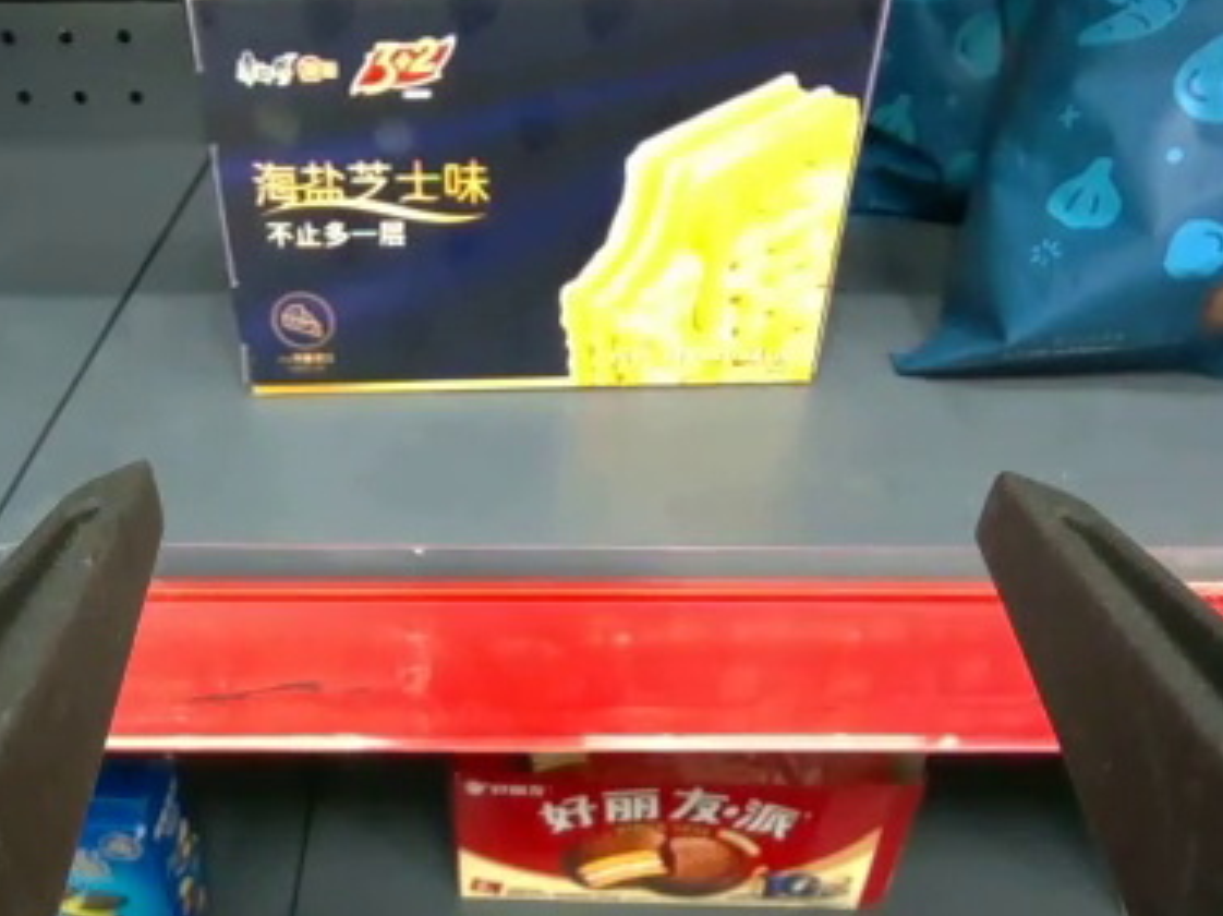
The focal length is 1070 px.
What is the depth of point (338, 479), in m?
0.274
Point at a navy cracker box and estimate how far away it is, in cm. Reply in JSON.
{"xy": [531, 142], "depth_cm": 26.4}
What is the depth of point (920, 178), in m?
0.385
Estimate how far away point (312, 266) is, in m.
0.280
